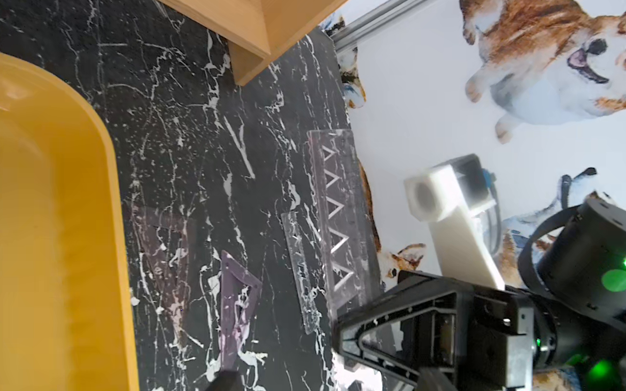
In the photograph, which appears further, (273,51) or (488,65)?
(488,65)

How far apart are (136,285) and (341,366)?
18.7cm

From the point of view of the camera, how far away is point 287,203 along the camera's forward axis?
1.535 feet

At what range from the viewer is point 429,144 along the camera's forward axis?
2.213 ft

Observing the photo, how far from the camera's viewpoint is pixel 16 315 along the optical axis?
21.4 cm

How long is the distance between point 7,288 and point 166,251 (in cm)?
11.0

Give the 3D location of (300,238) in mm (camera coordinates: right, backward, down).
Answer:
(-17, -470, 59)

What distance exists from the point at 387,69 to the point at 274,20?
0.41 m

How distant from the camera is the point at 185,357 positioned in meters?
0.30

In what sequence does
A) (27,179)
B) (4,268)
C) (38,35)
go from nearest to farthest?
(4,268)
(27,179)
(38,35)

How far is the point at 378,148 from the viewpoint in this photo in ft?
2.42

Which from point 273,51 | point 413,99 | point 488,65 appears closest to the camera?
point 273,51

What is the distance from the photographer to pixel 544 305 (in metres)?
0.23

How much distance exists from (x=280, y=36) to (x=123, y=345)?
0.32m

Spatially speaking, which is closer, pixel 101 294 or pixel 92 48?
pixel 101 294

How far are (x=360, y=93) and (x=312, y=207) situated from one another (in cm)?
36.8

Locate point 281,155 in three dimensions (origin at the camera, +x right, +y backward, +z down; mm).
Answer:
(-45, -485, -56)

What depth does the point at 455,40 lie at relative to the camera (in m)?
0.65

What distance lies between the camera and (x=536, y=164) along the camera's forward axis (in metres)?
0.56

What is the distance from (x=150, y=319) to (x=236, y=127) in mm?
231

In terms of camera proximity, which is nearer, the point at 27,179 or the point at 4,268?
the point at 4,268

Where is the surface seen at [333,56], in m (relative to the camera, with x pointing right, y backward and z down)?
(0.046, -0.725, -0.287)

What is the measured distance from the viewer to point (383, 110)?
73.4 cm
